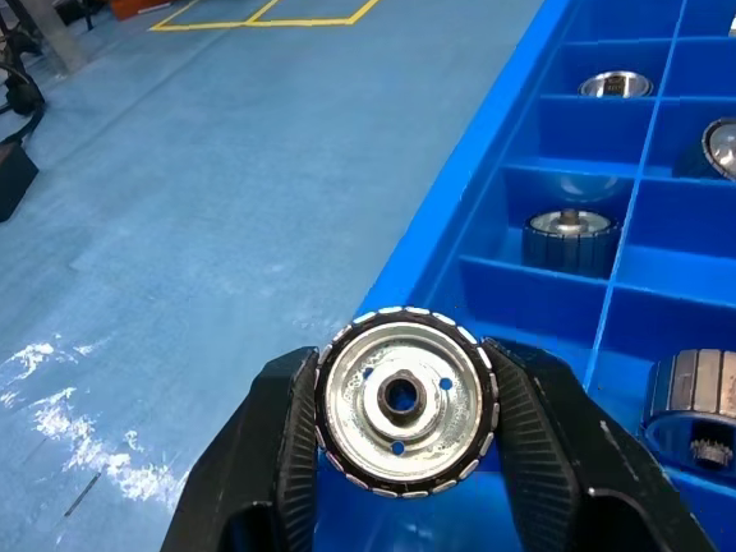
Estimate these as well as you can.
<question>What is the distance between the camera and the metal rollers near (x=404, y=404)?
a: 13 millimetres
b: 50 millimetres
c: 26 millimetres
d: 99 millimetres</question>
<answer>d</answer>
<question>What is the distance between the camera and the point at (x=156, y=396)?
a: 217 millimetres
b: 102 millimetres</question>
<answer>a</answer>
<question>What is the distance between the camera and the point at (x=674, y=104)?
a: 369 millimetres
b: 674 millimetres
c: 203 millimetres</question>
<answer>c</answer>
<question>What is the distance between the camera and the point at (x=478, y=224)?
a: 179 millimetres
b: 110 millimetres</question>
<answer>a</answer>
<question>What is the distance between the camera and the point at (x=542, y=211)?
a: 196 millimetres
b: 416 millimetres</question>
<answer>a</answer>
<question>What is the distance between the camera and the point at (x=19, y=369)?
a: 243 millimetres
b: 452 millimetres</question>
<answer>a</answer>
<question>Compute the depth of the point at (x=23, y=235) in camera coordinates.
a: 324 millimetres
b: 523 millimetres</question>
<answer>a</answer>
